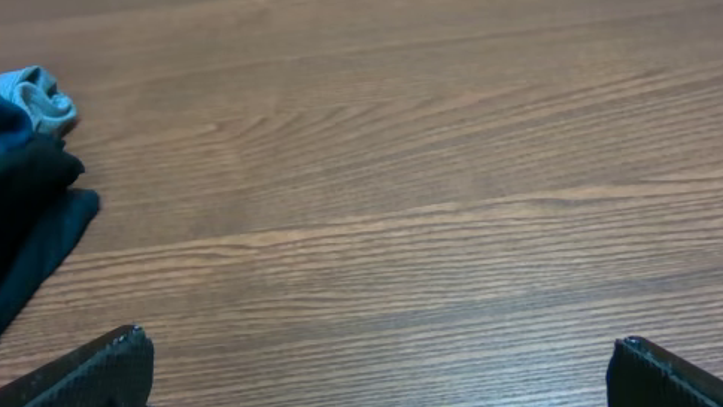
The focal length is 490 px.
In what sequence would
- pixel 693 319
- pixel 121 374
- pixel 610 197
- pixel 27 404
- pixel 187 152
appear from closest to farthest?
pixel 27 404 < pixel 121 374 < pixel 693 319 < pixel 610 197 < pixel 187 152

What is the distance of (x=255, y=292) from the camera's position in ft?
0.909

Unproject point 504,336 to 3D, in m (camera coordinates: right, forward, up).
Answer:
(0.072, 0.244, -0.067)

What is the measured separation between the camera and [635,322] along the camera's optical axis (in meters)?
0.240

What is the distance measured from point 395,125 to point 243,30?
0.770 ft

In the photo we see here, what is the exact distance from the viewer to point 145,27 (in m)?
0.530

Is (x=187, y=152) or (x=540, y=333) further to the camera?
(x=187, y=152)

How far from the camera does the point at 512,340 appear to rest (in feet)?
0.792

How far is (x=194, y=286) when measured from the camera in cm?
28.4

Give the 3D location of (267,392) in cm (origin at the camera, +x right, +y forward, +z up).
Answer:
(-4.5, 23.7, -9.0)

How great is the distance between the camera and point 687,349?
22.8 cm

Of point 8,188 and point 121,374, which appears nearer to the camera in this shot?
point 121,374

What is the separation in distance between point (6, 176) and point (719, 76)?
0.498m

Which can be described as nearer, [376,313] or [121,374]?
[121,374]

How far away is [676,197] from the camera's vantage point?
29.3 cm

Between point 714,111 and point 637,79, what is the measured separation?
6.2cm

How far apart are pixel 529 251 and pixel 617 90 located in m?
0.189

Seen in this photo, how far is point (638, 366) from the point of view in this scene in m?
0.084

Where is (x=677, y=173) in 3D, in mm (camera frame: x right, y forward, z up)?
(208, 307, 20)

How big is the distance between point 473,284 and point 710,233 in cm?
14.5

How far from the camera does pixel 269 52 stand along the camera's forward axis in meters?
0.467

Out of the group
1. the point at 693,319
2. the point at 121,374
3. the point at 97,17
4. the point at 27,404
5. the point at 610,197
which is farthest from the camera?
the point at 97,17

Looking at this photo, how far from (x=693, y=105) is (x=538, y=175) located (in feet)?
0.495
